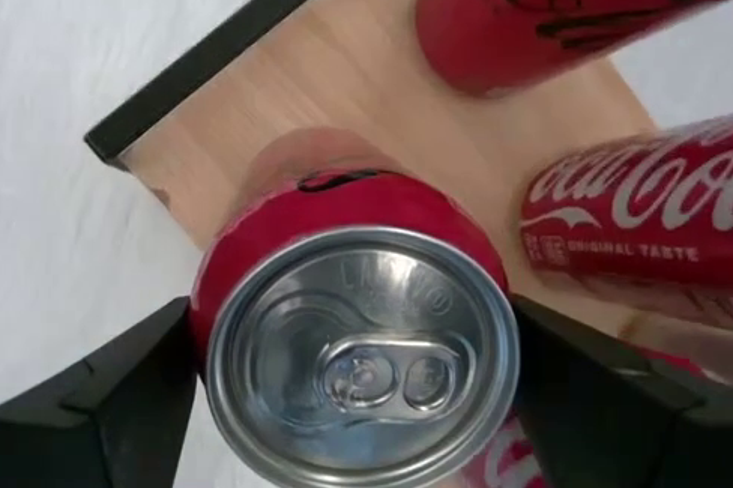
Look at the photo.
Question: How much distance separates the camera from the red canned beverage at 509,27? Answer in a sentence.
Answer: Seen from the camera, the red canned beverage at 509,27 lies at a depth of 151 mm.

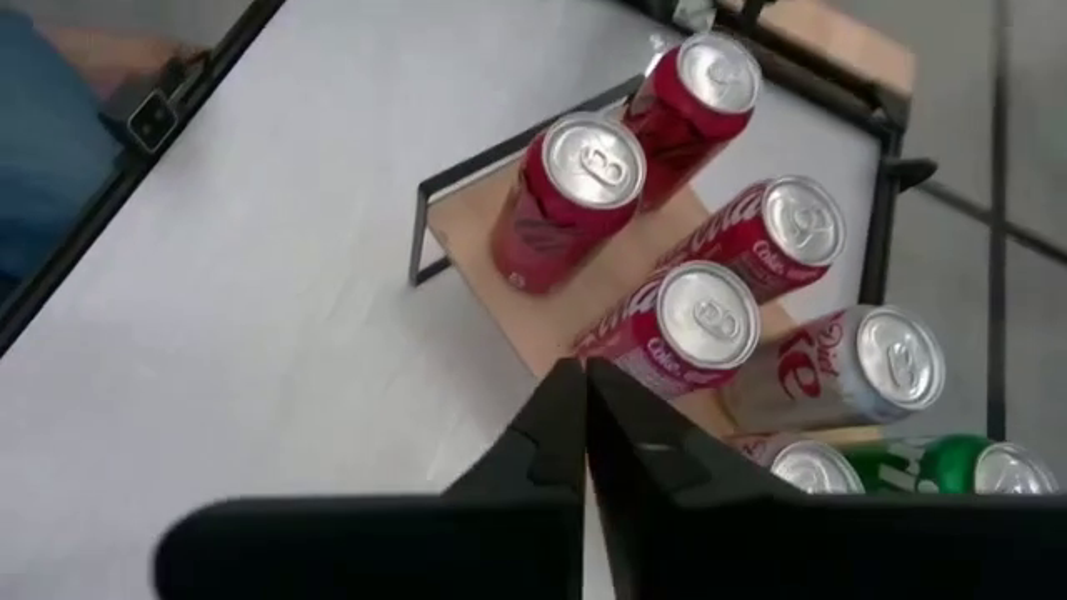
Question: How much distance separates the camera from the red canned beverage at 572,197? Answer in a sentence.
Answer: Seen from the camera, the red canned beverage at 572,197 lies at a depth of 262 mm.

